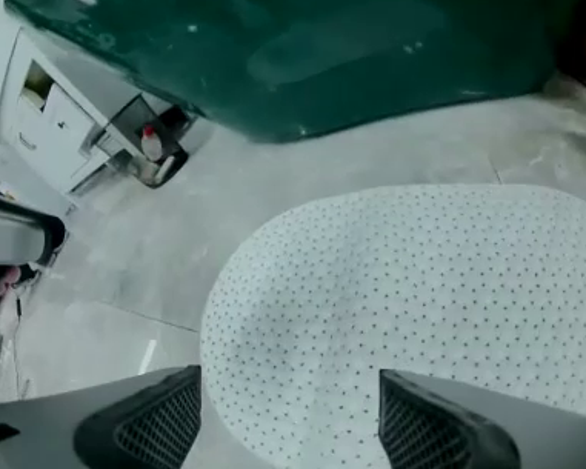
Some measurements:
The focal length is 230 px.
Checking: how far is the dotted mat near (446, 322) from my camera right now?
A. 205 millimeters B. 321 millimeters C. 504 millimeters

A.

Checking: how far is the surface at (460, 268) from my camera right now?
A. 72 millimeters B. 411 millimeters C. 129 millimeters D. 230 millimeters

D.

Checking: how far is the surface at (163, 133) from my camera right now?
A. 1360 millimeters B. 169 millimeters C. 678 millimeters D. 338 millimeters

C.

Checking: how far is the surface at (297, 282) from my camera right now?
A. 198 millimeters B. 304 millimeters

B.

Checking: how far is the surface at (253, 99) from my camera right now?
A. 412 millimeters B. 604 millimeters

A.

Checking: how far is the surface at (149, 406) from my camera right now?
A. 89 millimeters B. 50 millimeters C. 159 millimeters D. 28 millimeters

B.

